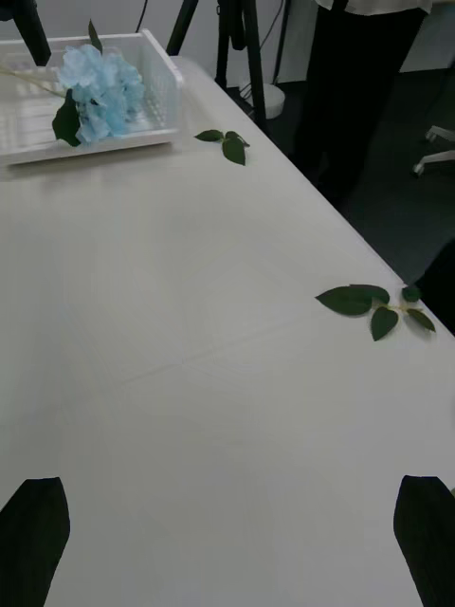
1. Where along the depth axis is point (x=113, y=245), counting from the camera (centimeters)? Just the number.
56.0
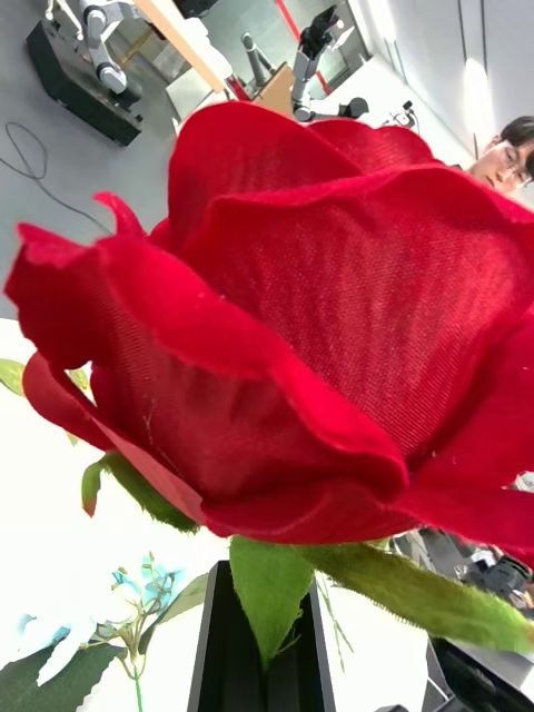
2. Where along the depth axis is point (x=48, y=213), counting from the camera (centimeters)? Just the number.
205.1
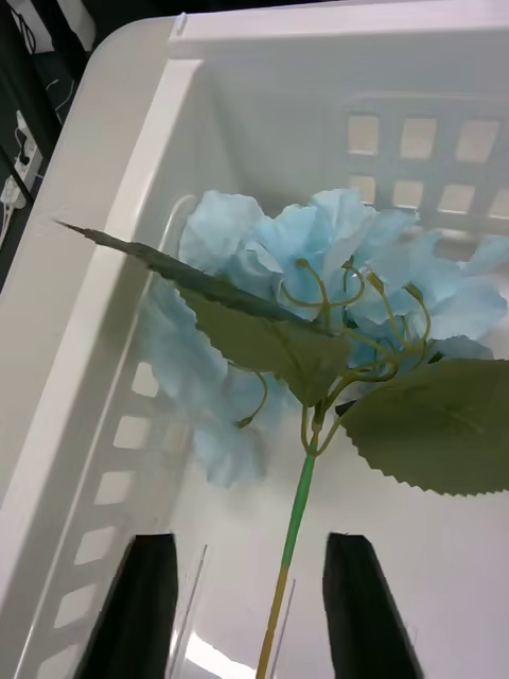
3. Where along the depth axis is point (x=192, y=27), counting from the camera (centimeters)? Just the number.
18.2
